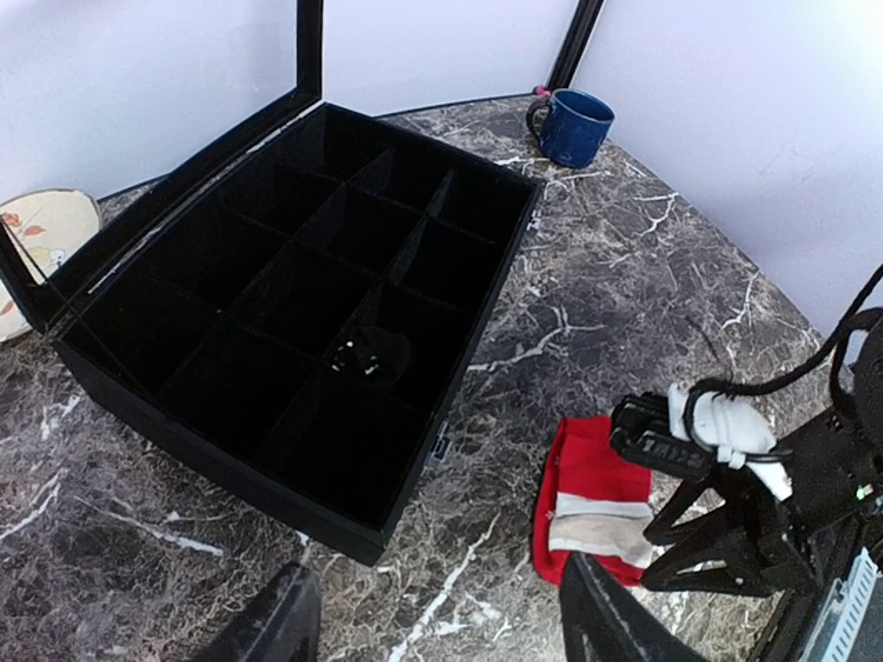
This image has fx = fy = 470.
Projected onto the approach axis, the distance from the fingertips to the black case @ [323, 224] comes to 32.3 centimetres.
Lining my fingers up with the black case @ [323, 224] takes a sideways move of 9.3 centimetres to the left.
